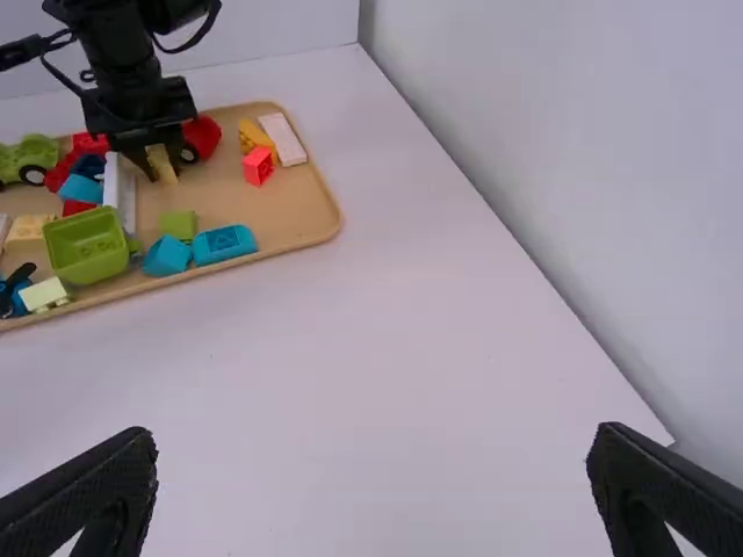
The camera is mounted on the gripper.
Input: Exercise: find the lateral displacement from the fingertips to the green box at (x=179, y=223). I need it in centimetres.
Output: 20.2 centimetres to the left
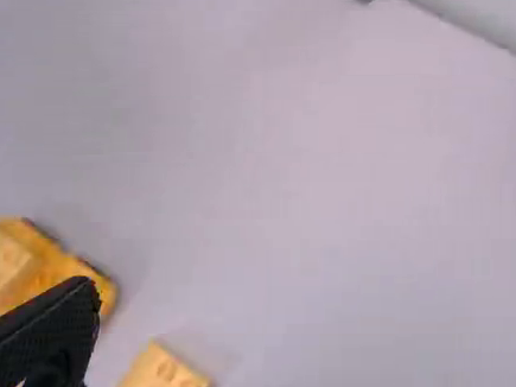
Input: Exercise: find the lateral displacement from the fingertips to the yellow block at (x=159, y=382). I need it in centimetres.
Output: 9.1 centimetres to the left
